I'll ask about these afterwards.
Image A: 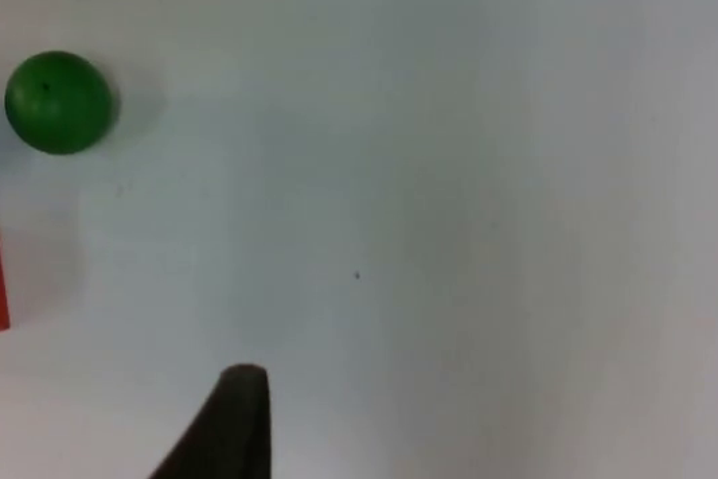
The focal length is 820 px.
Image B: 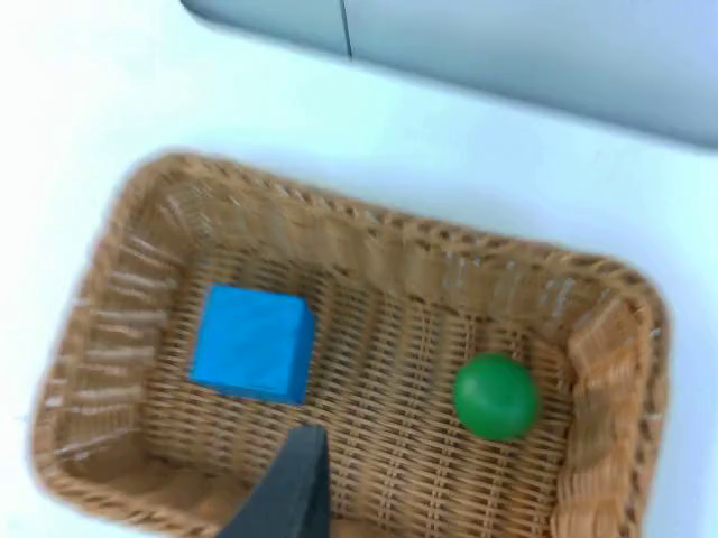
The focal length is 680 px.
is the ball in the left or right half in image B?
right
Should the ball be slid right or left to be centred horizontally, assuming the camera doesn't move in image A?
right
